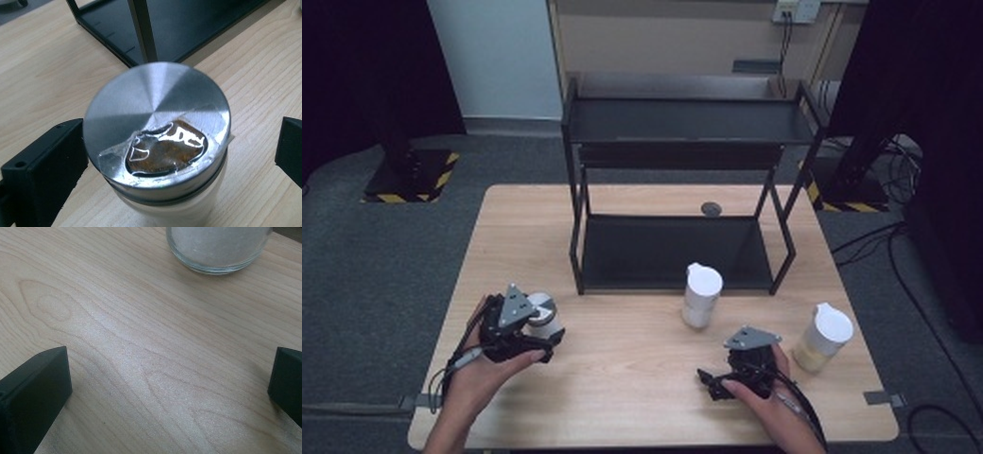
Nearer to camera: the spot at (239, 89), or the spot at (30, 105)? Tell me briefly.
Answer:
The spot at (239, 89), by the look of it.
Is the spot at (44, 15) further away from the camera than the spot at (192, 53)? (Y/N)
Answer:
Y.
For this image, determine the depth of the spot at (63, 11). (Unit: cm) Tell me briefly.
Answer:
Looks like 34.0 cm.
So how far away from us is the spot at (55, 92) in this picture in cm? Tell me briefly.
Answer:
Close to 22.7 cm.
